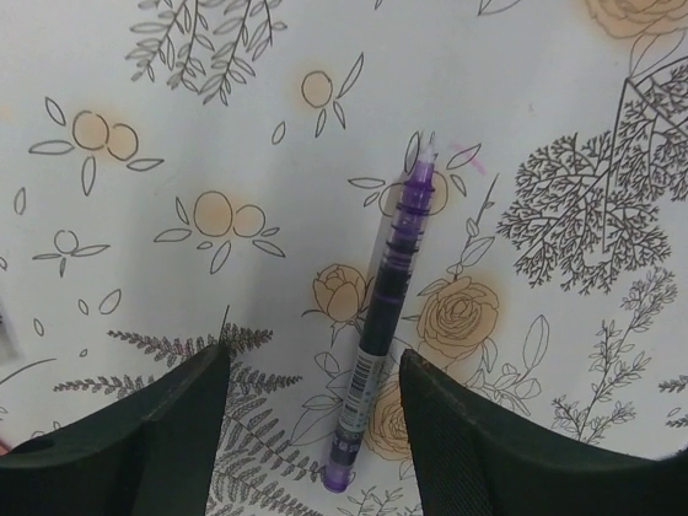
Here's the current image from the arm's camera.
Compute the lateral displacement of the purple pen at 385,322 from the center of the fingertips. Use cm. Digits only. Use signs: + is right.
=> 2.2
